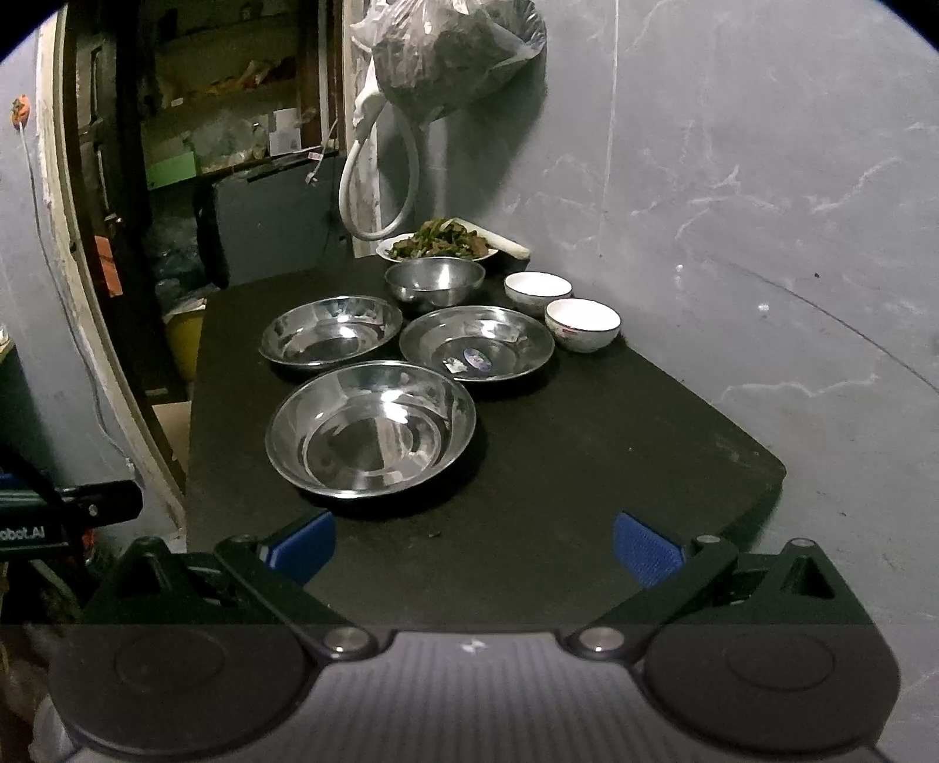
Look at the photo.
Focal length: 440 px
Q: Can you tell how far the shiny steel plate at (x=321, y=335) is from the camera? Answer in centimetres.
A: 48.0
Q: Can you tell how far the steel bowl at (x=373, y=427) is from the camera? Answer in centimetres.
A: 34.5
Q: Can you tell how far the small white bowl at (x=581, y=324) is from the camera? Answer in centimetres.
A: 46.7
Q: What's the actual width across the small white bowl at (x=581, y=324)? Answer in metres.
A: 0.077
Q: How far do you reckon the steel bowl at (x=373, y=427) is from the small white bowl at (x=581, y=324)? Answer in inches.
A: 10.2
